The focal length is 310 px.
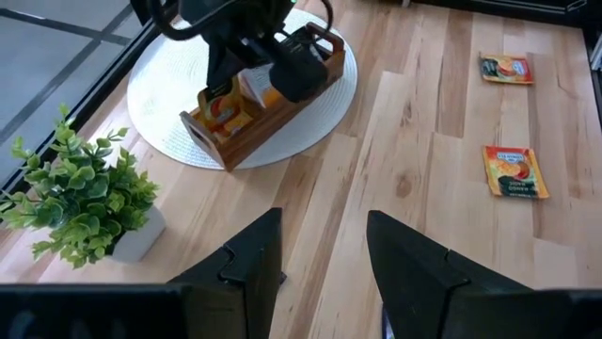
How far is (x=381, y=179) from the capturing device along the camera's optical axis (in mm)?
403

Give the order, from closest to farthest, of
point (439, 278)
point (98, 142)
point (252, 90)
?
point (439, 278) < point (98, 142) < point (252, 90)

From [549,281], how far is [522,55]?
1.234ft

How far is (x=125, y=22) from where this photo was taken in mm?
2109

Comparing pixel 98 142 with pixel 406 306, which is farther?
pixel 98 142

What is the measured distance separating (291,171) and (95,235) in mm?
230

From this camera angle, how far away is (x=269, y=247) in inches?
3.06

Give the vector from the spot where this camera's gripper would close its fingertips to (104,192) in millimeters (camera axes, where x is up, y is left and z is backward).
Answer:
(1, 179, -147)

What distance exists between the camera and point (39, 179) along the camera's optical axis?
0.255m

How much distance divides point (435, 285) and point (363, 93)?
1.460 ft

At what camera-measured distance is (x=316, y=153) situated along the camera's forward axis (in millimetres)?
427

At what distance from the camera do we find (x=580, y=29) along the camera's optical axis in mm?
533

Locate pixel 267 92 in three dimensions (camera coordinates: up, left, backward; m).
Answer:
(0.105, 0.047, -0.405)

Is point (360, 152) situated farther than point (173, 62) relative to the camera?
No

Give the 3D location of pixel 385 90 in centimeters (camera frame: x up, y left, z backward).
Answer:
(12.8, -13.0, -48.0)

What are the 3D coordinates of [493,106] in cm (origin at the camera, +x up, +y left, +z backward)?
(9.8, -28.8, -45.7)

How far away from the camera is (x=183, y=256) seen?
36.1cm

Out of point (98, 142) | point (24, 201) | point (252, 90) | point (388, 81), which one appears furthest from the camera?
point (388, 81)

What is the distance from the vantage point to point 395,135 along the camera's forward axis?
43.8 cm

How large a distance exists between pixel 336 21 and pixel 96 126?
1.467 feet

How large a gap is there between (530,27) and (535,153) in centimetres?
27.8

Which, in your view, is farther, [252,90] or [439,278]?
[252,90]

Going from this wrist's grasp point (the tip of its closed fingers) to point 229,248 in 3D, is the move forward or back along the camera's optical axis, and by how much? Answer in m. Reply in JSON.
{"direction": "back", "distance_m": 0.036}

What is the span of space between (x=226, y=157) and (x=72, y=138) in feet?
0.546

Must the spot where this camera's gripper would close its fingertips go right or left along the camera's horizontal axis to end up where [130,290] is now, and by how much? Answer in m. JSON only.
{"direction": "left", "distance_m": 0.029}

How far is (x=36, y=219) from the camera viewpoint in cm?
23.8

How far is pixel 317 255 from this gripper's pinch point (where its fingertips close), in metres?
0.259
